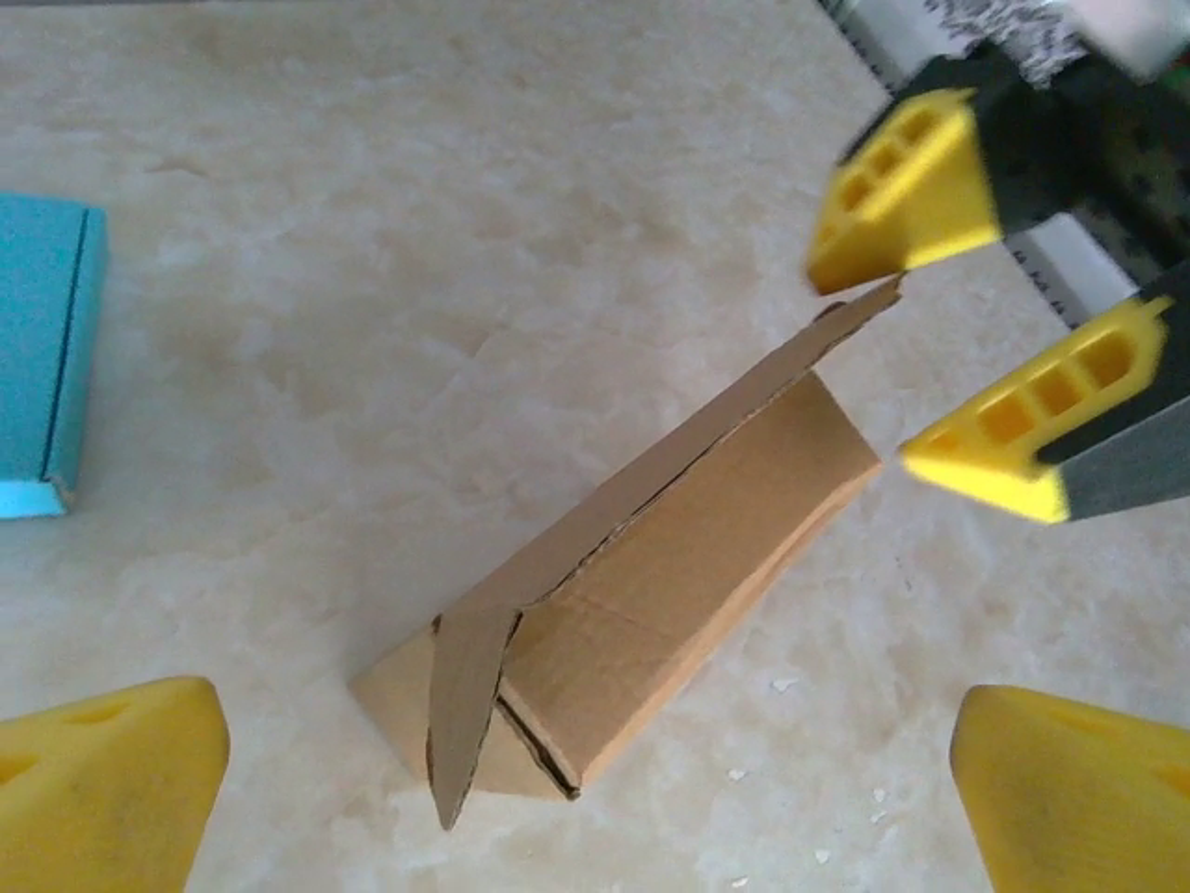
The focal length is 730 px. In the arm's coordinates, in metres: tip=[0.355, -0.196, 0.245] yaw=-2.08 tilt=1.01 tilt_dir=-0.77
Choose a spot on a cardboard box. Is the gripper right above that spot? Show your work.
Cardboard box: pixel (530, 683)
Spot straight below the gripper: (360, 806)
Error right in the picture ≈ 0.016 m
Error up in the picture ≈ 0.019 m
Picture right, in the arm's axes = (cos(yaw), sin(yaw)) = (cos(-2.08), sin(-2.08)) = (-0.487, -0.873)
Picture up, in the arm's axes = (-sin(yaw), cos(yaw)) = (0.873, -0.487)
Move = error right × picture right + error up × picture up = 0.016 × (-0.487, -0.873) + 0.019 × (0.873, -0.487) = (0.009, -0.023) m
New position = tip + move = (0.355, -0.196) + (0.009, -0.023) = (0.364, -0.219) m
Distance to move = √(0.009² + (-0.023)²) = 0.025 m
Lined up (within 0.02 m)? 0.025 ≥ 0.02, so no
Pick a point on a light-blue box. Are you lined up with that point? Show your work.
Light-blue box: pixel (51, 237)
Spot straight below the gripper: (360, 806)
Error right in the picture ≈ -0.161 m
Error up in the picture ≈ 0.204 m
Picture right, in the arm's axes = (cos(yaw), sin(yaw)) = (cos(-2.08), sin(-2.08)) = (-0.487, -0.873)
Picture up, in the arm's axes = (-sin(yaw), cos(yaw)) = (0.873, -0.487)
Move = error right × picture right + error up × picture up = -0.161 × (-0.487, -0.873) + 0.204 × (0.873, -0.487) = (0.256, 0.041) m
New position = tip + move = (0.355, -0.196) + (0.256, 0.041) = (0.611, -0.155) m
Distance to move = √(0.256² + 0.041²) = 0.259 m
Lined up (within 0.02 m)? 0.259 ≥ 0.02, so no
